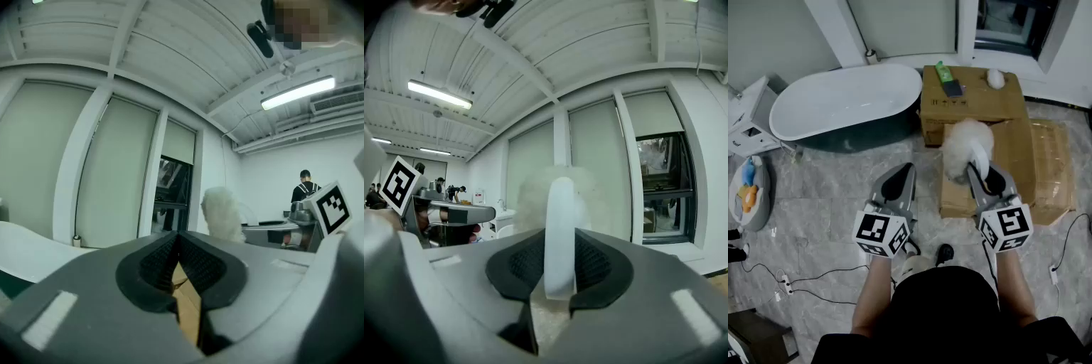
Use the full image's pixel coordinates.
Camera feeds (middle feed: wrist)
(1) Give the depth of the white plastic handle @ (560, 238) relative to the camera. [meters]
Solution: 0.08 m
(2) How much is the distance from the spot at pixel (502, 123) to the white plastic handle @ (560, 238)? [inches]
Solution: 122 in
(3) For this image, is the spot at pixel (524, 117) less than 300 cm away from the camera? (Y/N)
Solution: Y
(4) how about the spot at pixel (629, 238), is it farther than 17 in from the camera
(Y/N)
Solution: Y
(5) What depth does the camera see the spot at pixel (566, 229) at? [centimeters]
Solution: 8 cm
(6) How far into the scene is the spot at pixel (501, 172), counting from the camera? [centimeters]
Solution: 262 cm
